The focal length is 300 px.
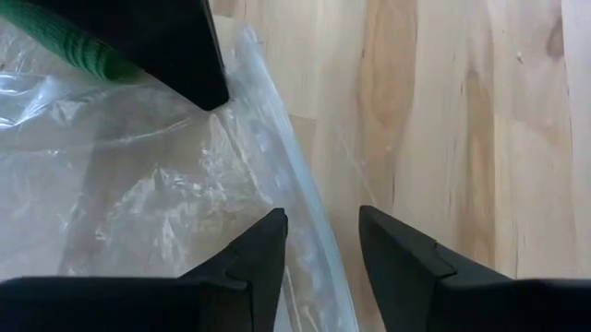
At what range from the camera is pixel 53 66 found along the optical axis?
120 mm

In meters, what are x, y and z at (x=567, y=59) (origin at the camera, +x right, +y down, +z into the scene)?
(0.152, -0.061, 0.167)

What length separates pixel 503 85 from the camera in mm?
156

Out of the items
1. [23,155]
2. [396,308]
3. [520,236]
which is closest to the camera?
[396,308]

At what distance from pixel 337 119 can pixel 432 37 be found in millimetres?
72

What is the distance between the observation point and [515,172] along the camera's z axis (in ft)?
0.484

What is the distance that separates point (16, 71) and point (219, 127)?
0.082m

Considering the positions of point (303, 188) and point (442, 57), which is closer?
point (303, 188)

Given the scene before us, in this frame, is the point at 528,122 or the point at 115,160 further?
the point at 528,122

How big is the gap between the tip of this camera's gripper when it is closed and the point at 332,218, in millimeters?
19

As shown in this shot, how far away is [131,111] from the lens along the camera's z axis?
0.122m

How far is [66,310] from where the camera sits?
34 mm

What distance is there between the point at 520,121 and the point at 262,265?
0.522 ft

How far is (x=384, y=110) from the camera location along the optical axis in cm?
14.2

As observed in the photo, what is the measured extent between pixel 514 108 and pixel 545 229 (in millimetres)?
63

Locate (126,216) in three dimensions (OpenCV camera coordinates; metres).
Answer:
(-0.066, 0.019, 0.115)

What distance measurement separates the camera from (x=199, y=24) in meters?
0.098

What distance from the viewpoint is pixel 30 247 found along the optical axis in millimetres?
108

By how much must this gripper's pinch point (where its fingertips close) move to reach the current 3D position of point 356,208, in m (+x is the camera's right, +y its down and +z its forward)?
(0.016, -0.001, 0.021)

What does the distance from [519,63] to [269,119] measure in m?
0.141

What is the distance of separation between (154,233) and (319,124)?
0.082 metres

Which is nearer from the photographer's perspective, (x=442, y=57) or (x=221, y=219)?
(x=221, y=219)

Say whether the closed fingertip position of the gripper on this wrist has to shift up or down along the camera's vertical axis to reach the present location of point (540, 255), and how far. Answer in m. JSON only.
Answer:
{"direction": "down", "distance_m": 0.023}

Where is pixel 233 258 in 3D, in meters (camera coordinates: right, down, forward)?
(-0.014, 0.020, 0.066)

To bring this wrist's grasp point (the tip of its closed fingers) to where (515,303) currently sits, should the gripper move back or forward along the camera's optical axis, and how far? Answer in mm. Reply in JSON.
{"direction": "back", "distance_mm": 69}

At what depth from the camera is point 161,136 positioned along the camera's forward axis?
0.402ft

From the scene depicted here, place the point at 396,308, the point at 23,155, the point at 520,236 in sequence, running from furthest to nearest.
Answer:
the point at 520,236 > the point at 23,155 > the point at 396,308
